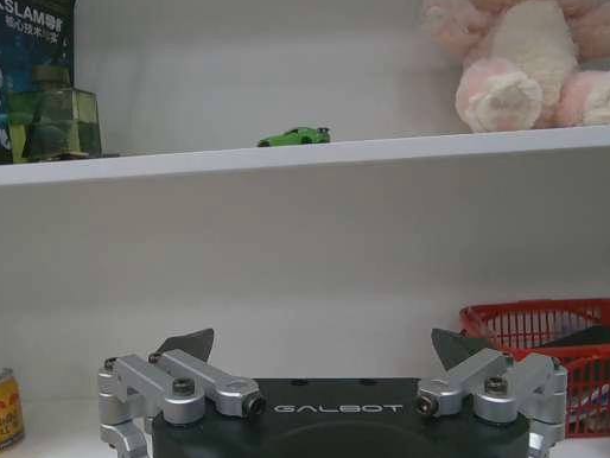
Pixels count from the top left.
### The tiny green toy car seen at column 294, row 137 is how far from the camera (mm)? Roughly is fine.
502

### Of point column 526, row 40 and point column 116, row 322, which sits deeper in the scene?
point column 116, row 322

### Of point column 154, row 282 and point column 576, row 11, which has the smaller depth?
point column 576, row 11

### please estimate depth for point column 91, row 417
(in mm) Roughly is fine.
650

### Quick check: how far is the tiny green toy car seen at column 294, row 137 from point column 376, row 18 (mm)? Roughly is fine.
257

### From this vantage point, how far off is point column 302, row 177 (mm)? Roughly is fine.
664

